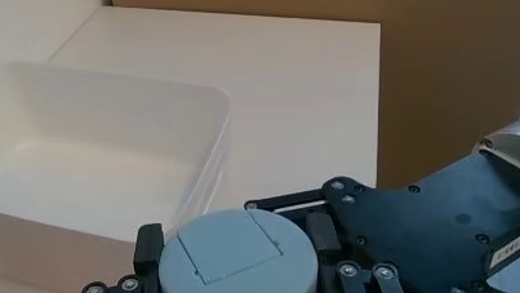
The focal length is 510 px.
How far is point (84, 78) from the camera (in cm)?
55.4
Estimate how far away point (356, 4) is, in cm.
80.2
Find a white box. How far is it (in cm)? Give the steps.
Pixel: (30, 177)
Opposite edges: (30, 281), (61, 68)
Size in pixels = √((61 − 30)² + (281 − 68)²) = 215 px
Actual size ≈ 22.2 cm
Distance from the camera = focal length × actual size ÷ size in pixels = 510 × 22.2 ÷ 215 = 52.7 cm
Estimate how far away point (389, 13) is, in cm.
79.7
